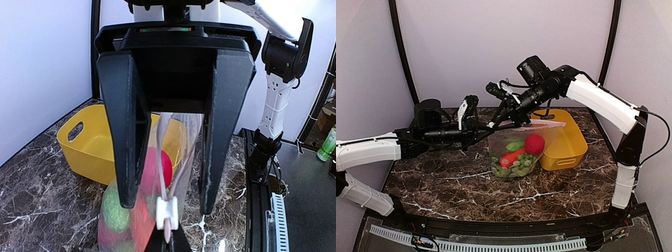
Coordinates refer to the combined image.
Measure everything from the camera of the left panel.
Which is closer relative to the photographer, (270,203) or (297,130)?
(270,203)

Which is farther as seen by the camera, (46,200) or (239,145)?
(239,145)

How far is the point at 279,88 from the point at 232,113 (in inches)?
14.04

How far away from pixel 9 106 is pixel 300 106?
1078mm

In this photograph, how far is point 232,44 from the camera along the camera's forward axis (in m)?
0.082

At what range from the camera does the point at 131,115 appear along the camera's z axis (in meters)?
0.084

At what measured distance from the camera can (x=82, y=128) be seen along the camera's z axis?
2.011ft

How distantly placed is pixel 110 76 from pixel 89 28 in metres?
0.788

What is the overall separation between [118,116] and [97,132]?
518 millimetres

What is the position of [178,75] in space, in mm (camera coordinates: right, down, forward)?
(10, -33, 113)

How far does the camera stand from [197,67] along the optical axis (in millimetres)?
94

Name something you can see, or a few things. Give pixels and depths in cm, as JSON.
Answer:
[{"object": "white slider", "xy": [167, 214], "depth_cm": 8.2}]

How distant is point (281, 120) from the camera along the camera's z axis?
402mm

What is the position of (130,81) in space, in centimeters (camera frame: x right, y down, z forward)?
(-1.6, -2.2, 8.3)

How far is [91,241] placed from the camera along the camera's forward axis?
301mm

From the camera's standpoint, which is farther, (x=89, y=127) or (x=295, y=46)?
(x=89, y=127)

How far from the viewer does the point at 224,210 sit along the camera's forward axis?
40.0 cm

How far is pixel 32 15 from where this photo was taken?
0.390 meters
